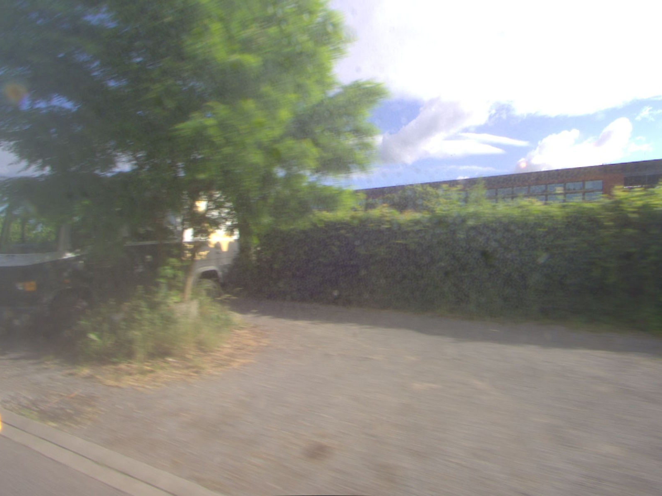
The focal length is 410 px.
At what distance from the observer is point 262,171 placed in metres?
5.19

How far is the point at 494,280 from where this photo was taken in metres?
8.31

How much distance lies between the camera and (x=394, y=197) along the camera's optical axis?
32.4 m

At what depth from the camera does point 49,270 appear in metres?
6.33

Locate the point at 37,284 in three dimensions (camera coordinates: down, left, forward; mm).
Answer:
(540, 4513, 6146)

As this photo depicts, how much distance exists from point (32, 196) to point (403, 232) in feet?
22.5

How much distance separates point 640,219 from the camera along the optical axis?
7273 millimetres

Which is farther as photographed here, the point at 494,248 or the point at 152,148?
the point at 494,248

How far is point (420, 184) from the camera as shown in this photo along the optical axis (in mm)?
30637

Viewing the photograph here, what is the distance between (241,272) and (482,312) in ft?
19.4

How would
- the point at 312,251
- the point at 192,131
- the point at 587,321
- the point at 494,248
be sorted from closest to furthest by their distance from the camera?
the point at 192,131
the point at 587,321
the point at 494,248
the point at 312,251

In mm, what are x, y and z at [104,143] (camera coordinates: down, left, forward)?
(-1528, 3448, 6140)

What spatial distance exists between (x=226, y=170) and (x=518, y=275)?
6253mm

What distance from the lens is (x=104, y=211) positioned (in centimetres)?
536

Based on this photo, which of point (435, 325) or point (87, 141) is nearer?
point (87, 141)

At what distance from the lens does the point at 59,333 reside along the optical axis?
6087 mm

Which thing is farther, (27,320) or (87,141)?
(27,320)

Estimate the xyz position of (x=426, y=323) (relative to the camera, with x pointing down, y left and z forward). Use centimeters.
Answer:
(127, -167, 711)

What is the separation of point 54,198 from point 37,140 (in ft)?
2.31

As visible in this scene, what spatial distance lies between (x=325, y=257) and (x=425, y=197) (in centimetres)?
2105

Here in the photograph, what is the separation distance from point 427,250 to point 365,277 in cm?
165

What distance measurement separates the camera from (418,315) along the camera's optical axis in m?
7.88

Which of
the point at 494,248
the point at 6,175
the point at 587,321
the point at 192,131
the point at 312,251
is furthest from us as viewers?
the point at 312,251
